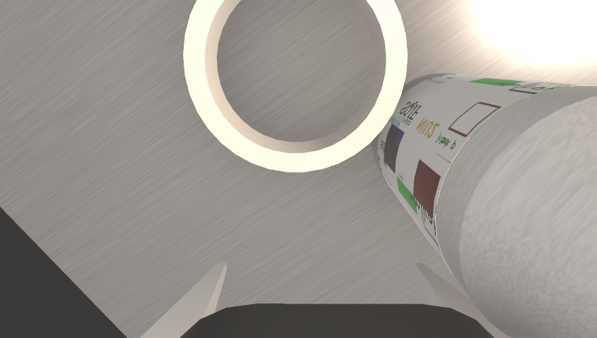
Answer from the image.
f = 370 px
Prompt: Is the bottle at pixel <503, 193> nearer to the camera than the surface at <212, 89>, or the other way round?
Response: bottle at pixel <503, 193>

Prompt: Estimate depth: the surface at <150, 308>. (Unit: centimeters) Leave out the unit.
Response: 21.8

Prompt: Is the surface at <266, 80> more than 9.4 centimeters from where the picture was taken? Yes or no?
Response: Yes.

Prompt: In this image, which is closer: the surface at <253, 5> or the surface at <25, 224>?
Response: surface at <253, 5>

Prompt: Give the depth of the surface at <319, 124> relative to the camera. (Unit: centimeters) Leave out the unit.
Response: 18.7

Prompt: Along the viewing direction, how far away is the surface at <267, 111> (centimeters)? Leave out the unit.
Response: 18.6

